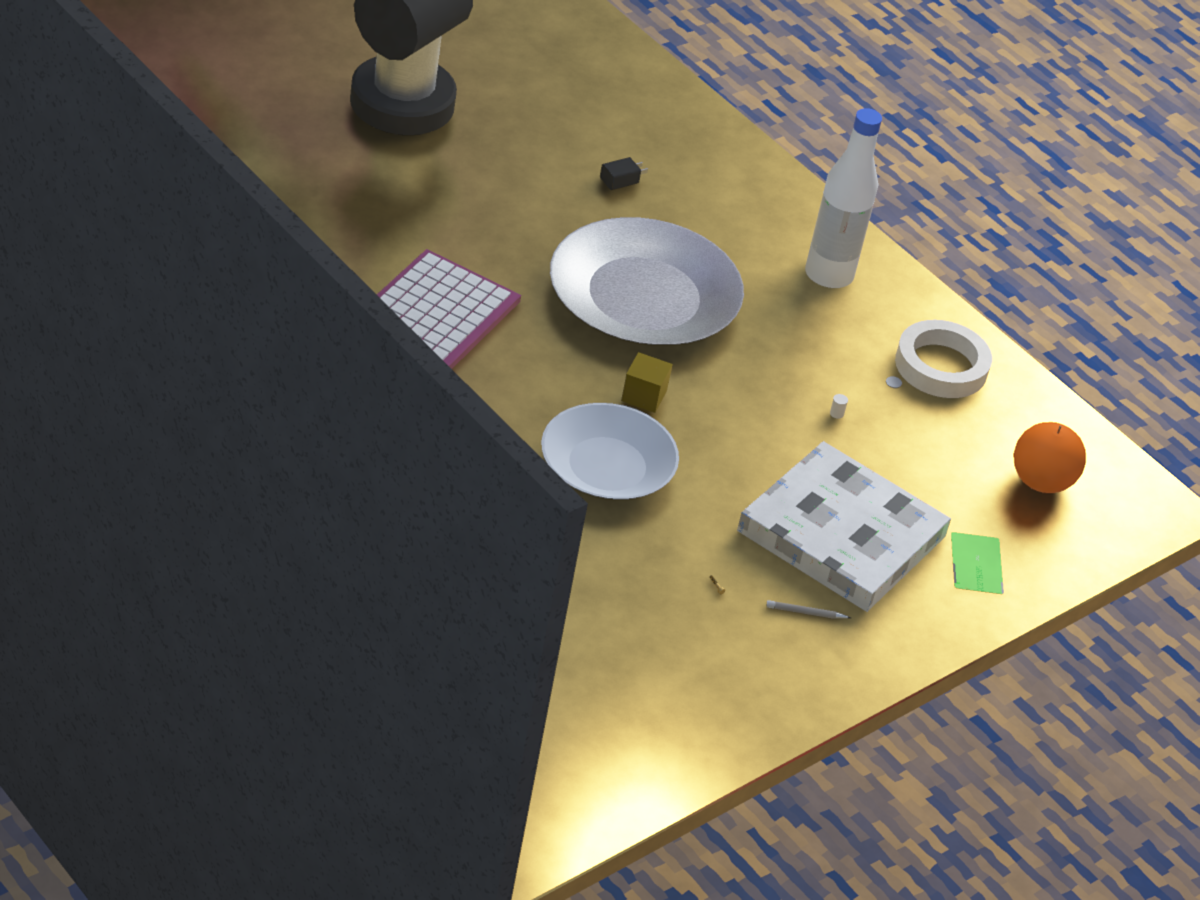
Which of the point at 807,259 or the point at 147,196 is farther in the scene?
the point at 807,259

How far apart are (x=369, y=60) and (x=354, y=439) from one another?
3.740 ft

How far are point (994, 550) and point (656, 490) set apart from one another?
1.231ft

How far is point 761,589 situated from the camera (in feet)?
9.96

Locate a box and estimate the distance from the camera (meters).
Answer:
(844, 525), 3.083 meters

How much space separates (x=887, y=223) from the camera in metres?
4.67

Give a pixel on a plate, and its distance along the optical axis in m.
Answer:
(647, 280), 3.376 m

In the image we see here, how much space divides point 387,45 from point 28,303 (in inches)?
25.95

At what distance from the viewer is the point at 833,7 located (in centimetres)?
510.6

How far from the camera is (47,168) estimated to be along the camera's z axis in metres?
2.83

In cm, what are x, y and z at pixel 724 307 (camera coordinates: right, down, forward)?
(14.4, -16.5, 334.0)

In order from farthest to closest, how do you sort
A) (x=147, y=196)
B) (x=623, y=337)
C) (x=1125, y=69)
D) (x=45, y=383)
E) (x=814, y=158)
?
1. (x=1125, y=69)
2. (x=814, y=158)
3. (x=623, y=337)
4. (x=45, y=383)
5. (x=147, y=196)

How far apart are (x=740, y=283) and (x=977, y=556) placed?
18.26 inches

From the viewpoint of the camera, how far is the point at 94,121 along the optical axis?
106.89 inches

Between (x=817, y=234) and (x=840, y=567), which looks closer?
(x=840, y=567)

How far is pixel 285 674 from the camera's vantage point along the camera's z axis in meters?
2.81

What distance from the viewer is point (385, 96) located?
351.4 cm

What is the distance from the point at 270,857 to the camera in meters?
2.99

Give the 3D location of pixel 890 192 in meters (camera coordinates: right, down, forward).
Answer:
(0.476, -0.422, 4.732)
